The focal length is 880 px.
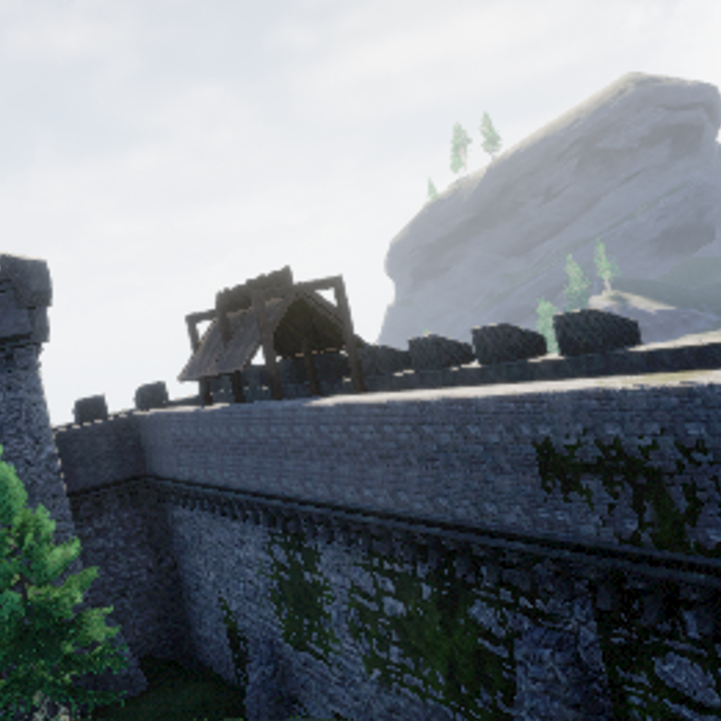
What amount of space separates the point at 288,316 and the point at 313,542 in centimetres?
779

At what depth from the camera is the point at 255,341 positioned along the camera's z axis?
86.4 feet

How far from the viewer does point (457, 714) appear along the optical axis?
66.4 ft

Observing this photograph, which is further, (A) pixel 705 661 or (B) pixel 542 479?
(B) pixel 542 479

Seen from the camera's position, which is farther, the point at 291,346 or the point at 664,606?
the point at 291,346

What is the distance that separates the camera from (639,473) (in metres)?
13.5

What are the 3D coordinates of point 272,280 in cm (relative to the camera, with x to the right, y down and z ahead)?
(-287, -249, 2774)

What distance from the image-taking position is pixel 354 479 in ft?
69.1

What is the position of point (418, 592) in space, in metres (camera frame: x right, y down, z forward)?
(1.27, 5.40, 20.62)

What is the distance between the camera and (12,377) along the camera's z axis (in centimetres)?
3225

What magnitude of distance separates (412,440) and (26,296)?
19.4 meters

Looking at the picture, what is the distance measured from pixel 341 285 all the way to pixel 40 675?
14.2 metres

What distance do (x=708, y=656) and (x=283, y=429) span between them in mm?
12854

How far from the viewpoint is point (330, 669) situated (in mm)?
25719

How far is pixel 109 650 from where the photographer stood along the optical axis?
83.7ft

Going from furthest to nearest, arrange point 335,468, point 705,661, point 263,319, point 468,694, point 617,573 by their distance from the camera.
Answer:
point 263,319 > point 335,468 > point 468,694 > point 617,573 > point 705,661

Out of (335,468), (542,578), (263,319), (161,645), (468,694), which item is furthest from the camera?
(161,645)

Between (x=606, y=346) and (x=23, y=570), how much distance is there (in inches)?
647

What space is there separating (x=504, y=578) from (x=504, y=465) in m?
2.86

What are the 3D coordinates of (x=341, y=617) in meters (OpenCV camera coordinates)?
(-0.61, 7.12, 24.40)

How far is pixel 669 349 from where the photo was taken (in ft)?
57.9

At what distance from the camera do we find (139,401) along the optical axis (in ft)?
137

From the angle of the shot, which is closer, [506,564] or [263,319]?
[506,564]
